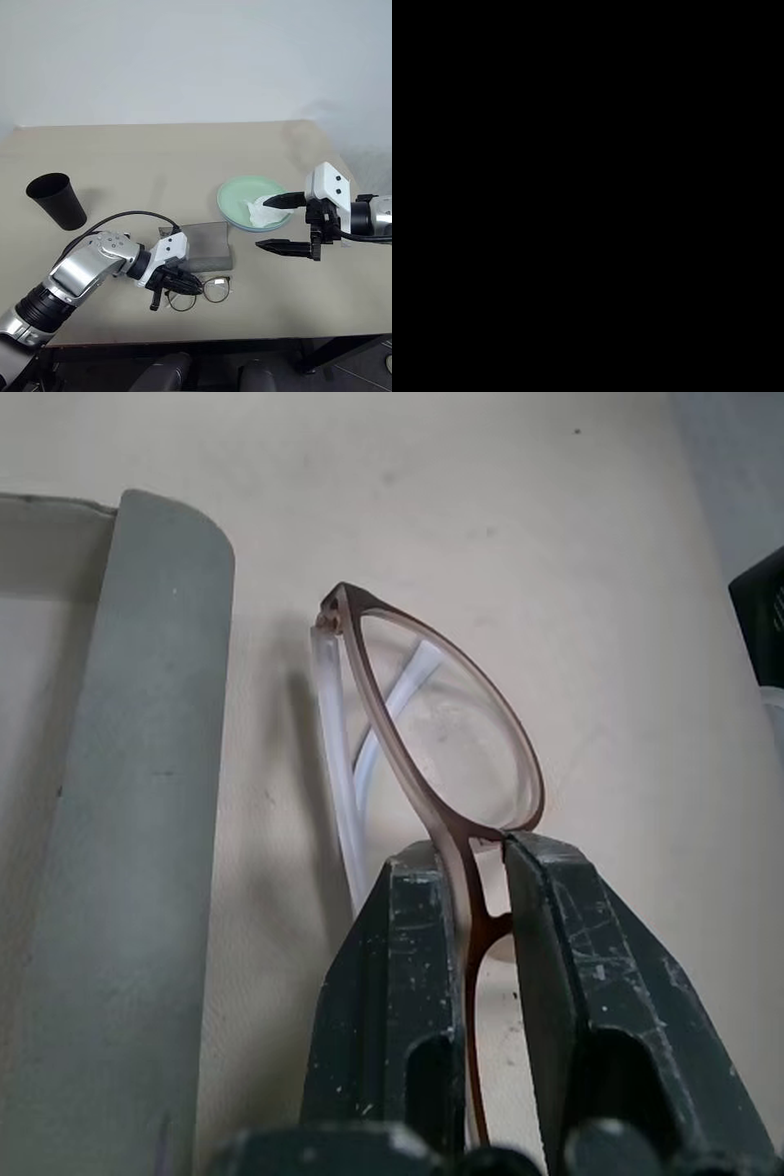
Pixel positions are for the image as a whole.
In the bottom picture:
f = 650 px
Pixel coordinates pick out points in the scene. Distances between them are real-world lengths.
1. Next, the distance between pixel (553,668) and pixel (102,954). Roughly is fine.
approximately 101 millimetres
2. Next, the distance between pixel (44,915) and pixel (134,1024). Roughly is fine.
approximately 19 millimetres
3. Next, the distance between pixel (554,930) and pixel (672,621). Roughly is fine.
approximately 104 millimetres
